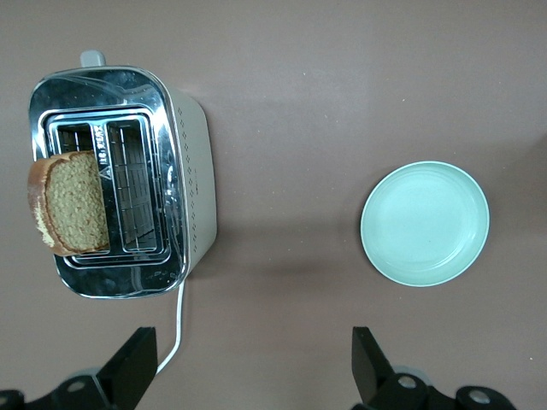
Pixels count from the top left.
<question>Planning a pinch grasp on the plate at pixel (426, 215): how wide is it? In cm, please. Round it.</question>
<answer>Approximately 20 centimeters</answer>
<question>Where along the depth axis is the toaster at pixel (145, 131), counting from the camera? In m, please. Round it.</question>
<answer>Approximately 0.34 meters</answer>
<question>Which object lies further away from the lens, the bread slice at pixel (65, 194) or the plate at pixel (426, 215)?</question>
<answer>The plate</answer>
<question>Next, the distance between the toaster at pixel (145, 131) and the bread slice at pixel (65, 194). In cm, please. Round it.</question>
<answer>Approximately 10 centimeters</answer>
